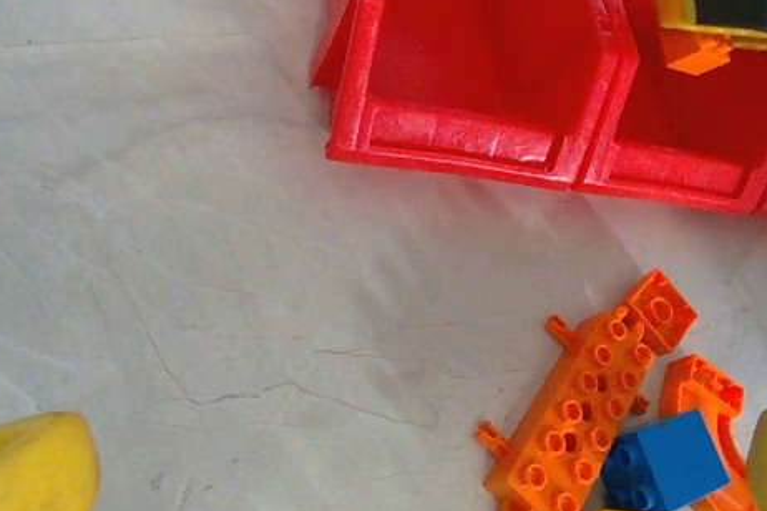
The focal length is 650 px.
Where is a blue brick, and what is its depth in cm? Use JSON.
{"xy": [666, 460], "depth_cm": 25.9}
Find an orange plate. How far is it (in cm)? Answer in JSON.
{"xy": [591, 407], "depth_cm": 27.2}
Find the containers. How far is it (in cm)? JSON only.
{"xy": [459, 141], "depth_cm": 28.3}
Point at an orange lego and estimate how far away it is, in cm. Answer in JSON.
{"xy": [698, 55], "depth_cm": 31.2}
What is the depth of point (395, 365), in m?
0.264
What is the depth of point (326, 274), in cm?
27.0
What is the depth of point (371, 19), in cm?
24.5
